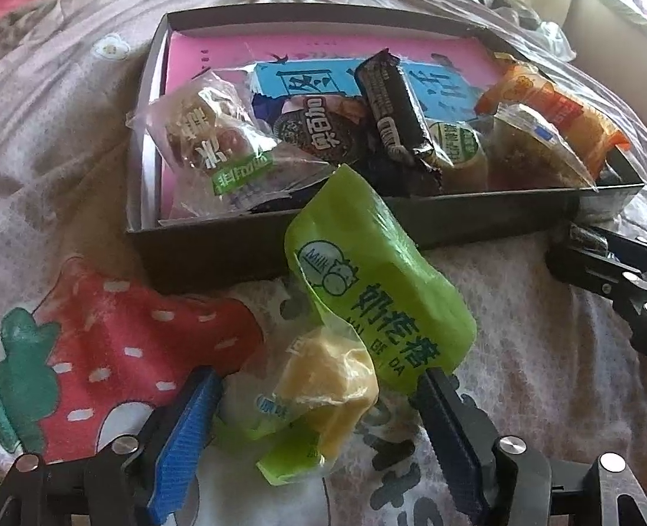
Relative to the camera, the bedspread seen at [124, 346] sits at a depth of 0.098 metres.
The yellow wrapped snack seen at [325, 381] lies at a distance from the dark shallow box seen at [203, 255] of about 0.057 metres.
From the lens, the yellow wrapped snack seen at [325, 381] is about 0.095 metres away.
Looking through the camera, the spot at [344, 322] is about 0.108 metres away.
The range from the camera to the spot at [285, 476] is 0.091 metres.
